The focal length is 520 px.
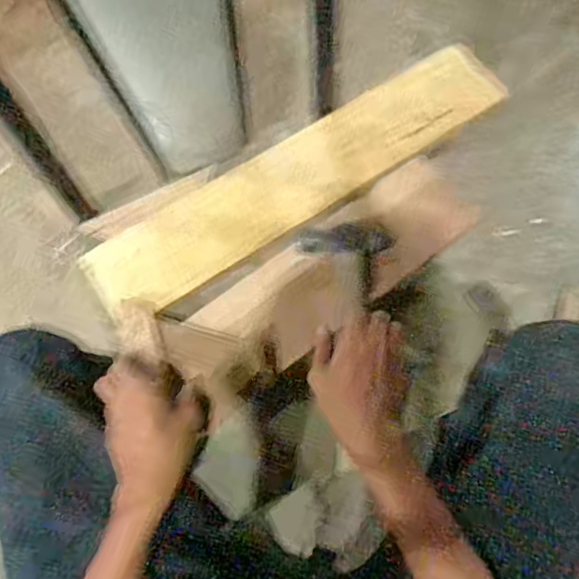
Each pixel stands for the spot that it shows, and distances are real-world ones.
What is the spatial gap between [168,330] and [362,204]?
260 mm

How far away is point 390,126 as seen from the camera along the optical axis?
2.129ft

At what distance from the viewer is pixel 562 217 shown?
111.1 cm

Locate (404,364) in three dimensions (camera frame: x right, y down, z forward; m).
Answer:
(0.120, 0.079, 0.543)

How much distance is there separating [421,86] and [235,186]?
27.3cm

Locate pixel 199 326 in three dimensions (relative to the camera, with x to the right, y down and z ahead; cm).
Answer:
(-9.6, 4.0, 55.3)

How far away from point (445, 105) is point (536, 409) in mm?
377

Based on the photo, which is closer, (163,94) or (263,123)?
(163,94)

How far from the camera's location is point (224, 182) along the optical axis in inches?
25.16

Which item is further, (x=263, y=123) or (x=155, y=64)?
(x=263, y=123)

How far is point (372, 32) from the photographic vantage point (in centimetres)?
130.1

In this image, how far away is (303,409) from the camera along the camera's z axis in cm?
52.0

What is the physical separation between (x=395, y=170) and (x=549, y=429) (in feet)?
1.072

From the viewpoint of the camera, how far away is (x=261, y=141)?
0.649 metres

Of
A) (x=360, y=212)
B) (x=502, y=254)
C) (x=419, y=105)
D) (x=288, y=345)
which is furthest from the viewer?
(x=502, y=254)

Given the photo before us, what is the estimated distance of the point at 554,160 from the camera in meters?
1.153

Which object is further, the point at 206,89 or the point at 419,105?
the point at 419,105

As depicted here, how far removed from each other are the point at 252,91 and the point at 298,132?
0.082 m

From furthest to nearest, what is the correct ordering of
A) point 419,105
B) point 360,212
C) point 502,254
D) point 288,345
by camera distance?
point 502,254, point 419,105, point 360,212, point 288,345

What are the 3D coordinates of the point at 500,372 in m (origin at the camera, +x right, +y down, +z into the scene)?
(0.212, 0.084, 0.521)

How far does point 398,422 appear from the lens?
1.692 ft

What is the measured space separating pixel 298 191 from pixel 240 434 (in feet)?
0.941

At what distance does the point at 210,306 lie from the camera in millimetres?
564
